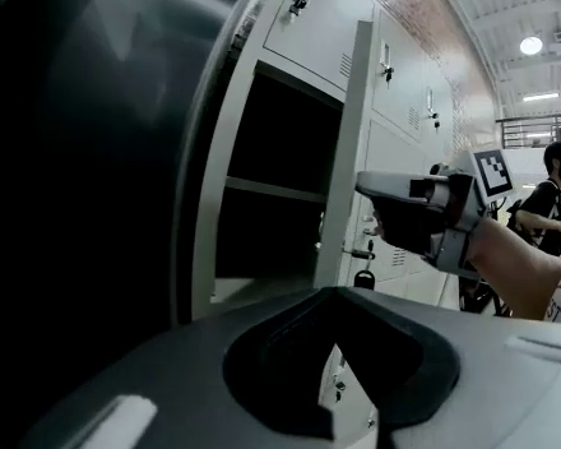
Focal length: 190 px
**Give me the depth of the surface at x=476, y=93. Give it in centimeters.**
161.2cm

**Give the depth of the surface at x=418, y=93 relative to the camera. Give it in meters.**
0.454m

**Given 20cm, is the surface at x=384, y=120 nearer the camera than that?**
No

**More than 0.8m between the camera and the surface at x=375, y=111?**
No

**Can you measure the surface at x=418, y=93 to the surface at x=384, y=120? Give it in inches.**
10.5in

